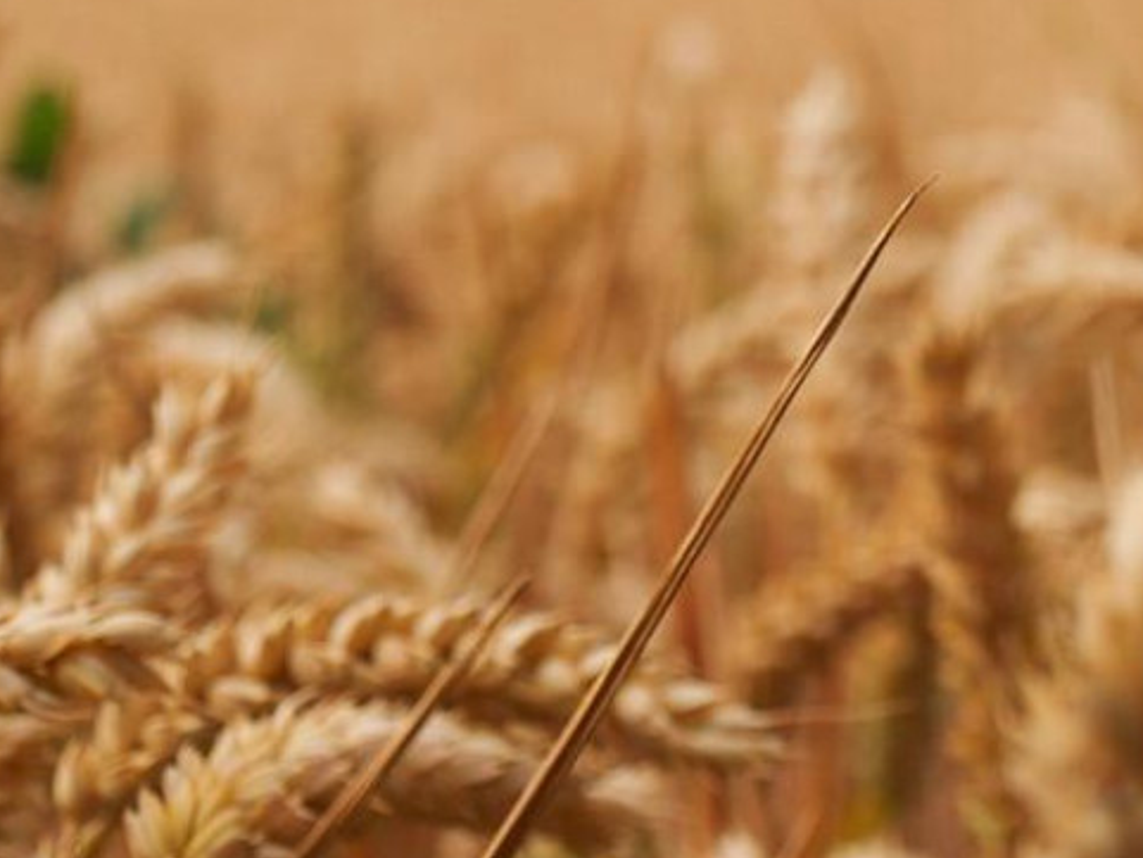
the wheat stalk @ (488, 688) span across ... 11 millimetres.
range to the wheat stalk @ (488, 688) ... 354 millimetres.
